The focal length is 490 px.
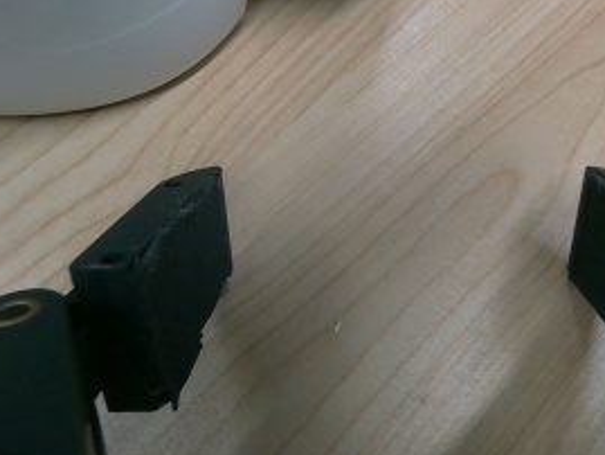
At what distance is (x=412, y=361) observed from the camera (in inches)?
3.75

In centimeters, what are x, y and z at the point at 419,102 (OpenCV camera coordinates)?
(2.9, -3.1, 11.9)

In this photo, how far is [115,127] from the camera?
126 millimetres

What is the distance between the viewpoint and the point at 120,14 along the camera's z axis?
0.10m

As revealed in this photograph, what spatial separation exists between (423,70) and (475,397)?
8.0 centimetres

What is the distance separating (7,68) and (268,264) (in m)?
0.07

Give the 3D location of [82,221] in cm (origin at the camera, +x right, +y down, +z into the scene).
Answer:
(-4.8, -0.1, 11.6)

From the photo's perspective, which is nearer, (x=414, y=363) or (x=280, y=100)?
(x=414, y=363)

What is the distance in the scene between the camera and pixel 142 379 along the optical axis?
0.238ft

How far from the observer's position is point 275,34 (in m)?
0.13

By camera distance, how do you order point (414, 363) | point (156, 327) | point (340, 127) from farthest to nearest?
point (340, 127) > point (414, 363) > point (156, 327)

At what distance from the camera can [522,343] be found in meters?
0.09

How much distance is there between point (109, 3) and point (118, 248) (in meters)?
0.06

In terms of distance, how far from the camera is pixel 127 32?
0.11 meters

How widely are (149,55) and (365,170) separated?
56 mm

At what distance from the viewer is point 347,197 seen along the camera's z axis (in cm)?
11.1

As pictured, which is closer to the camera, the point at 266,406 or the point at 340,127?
the point at 266,406

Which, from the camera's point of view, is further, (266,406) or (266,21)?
(266,21)

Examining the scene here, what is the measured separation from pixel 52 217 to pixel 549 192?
0.370 feet

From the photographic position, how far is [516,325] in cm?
9.5

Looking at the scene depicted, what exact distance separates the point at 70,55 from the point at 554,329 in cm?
11.7

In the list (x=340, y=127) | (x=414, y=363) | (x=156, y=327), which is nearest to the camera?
(x=156, y=327)

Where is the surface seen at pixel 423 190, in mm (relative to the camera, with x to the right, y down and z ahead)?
(28, -9, 110)
